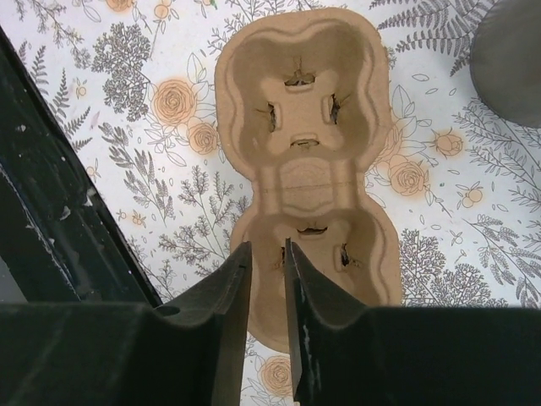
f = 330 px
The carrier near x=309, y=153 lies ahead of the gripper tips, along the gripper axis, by 3 inches.
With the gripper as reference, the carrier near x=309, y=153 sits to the right.
